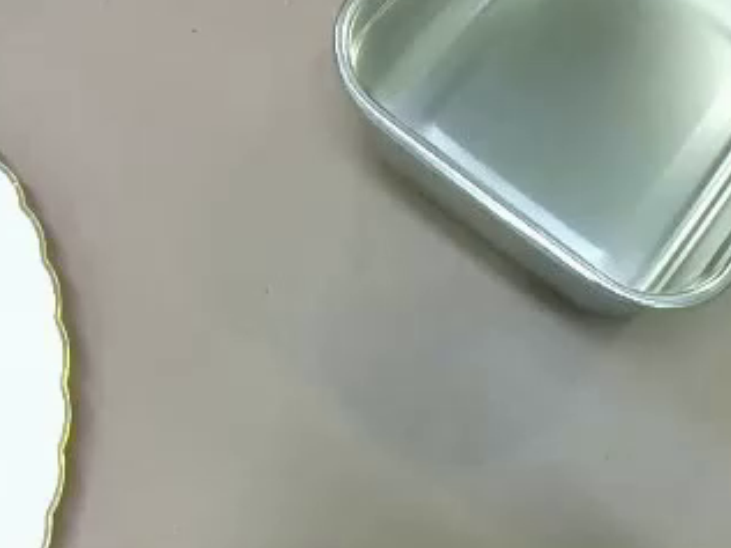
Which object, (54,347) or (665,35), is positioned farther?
(665,35)

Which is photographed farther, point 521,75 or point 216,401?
point 521,75

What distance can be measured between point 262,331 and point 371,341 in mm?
34

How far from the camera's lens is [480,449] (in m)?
0.246

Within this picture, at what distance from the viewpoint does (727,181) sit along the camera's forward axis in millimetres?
260

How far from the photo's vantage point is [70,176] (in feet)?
0.879

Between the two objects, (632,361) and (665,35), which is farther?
(665,35)

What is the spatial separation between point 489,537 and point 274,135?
0.473 ft

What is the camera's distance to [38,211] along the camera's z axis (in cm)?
26.6

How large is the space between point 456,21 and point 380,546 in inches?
6.80

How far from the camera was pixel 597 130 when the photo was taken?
0.269 m

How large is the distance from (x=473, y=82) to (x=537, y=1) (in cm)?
4.1

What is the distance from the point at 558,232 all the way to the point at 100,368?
151 millimetres

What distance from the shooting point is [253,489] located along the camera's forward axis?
24.4 centimetres

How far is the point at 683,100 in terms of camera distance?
271 millimetres

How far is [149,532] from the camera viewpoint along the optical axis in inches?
9.51

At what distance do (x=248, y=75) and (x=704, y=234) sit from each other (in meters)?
0.159

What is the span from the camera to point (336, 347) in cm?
25.4

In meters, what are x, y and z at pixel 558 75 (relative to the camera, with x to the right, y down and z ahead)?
(0.064, -0.069, 0.274)

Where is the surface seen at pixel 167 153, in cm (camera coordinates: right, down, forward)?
(-6.5, -4.0, 26.9)

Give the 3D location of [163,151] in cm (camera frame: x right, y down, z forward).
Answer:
(-6.7, -4.1, 26.9)
